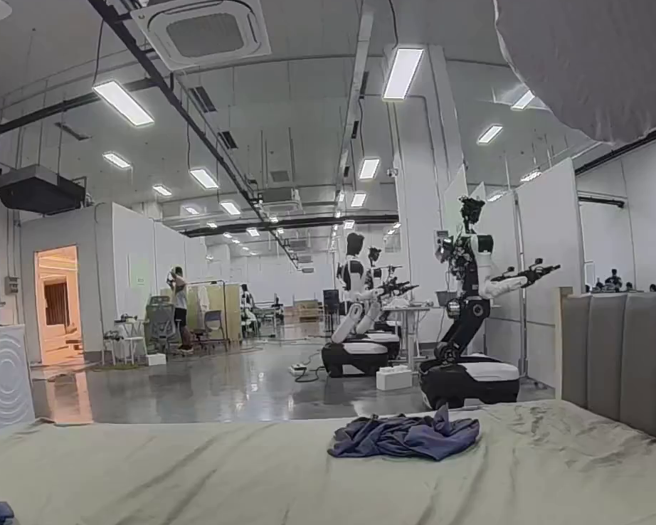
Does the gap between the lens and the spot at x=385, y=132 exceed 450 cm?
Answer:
yes
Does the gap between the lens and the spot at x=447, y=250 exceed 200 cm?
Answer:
yes
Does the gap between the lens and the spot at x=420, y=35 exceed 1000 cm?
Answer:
no
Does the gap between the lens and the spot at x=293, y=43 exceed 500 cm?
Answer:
yes
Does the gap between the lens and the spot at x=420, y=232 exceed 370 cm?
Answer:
yes
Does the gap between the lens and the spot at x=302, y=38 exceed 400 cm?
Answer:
yes
